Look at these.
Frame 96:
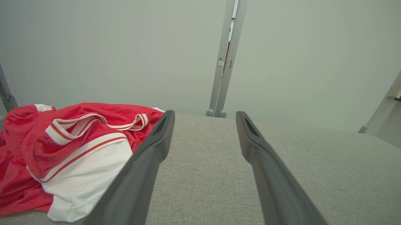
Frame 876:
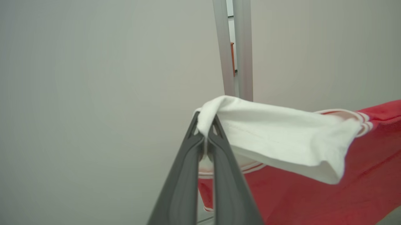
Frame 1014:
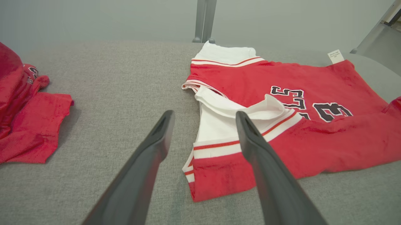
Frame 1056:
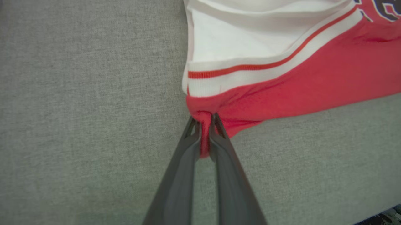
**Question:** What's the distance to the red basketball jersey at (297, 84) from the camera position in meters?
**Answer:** approximately 0.128 m

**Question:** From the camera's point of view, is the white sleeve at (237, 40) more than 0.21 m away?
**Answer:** no

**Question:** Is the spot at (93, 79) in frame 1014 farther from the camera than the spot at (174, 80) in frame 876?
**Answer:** no

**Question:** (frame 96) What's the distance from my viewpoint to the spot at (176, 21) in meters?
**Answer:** approximately 0.623 m

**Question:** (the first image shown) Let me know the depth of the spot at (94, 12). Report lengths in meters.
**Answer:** approximately 0.583 m

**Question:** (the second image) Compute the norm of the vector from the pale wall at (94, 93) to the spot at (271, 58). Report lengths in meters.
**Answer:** approximately 0.442 m

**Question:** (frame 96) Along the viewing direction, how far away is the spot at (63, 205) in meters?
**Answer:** approximately 0.176 m

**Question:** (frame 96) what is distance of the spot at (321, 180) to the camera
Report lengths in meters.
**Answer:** approximately 0.288 m

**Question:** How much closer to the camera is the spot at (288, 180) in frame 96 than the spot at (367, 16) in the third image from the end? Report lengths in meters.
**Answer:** 0.319 m

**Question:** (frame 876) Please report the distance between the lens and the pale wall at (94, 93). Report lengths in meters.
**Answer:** approximately 0.352 m

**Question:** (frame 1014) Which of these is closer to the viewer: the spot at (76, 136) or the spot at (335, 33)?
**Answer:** the spot at (76, 136)

